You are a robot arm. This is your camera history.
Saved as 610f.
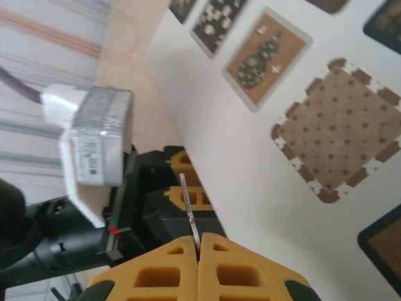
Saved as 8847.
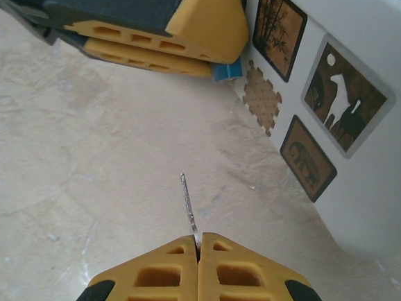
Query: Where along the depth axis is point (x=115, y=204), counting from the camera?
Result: ~19.2 centimeters
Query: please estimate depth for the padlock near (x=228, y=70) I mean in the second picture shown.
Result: ~11.7 centimeters
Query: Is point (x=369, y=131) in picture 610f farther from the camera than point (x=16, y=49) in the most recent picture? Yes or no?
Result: No
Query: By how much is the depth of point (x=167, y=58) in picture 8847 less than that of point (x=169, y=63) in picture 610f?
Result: 7.9 centimeters
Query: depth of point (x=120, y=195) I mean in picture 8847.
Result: ~19.4 centimeters
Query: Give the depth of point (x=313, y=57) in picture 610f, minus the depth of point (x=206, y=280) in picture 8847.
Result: 4.5 centimeters
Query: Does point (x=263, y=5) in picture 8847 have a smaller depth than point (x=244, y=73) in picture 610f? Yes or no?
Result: Yes
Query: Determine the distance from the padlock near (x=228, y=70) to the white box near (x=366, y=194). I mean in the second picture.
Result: ~7.1 centimeters
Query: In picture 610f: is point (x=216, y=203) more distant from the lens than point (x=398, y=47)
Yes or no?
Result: Yes
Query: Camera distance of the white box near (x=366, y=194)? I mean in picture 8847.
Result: ~8.4 centimeters
